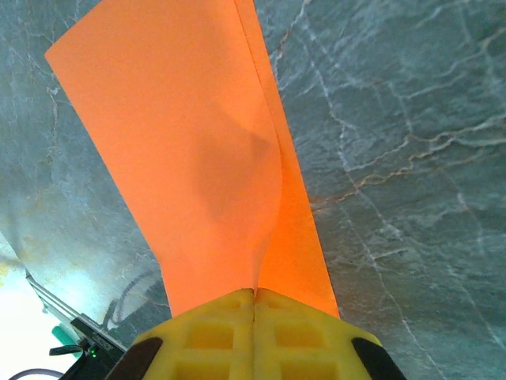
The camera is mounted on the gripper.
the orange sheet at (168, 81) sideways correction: left: 26 mm
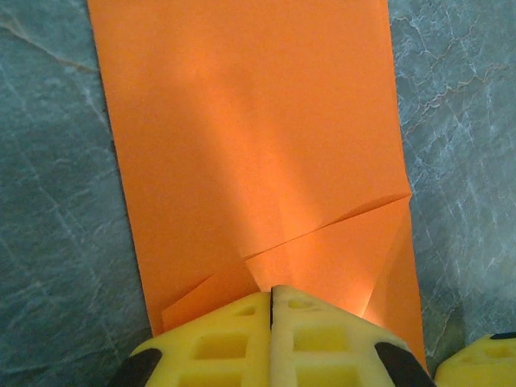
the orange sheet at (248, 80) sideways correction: left: 8 mm
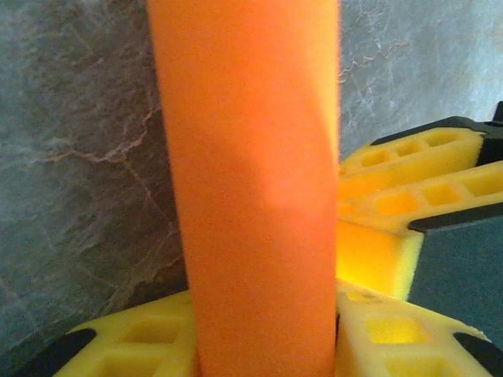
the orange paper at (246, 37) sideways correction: left: 3 mm
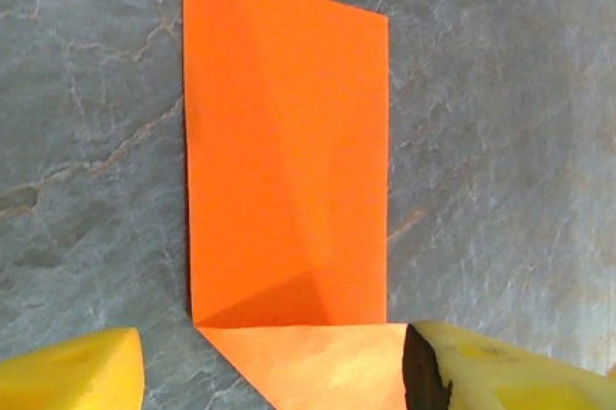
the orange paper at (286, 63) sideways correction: right: 4 mm
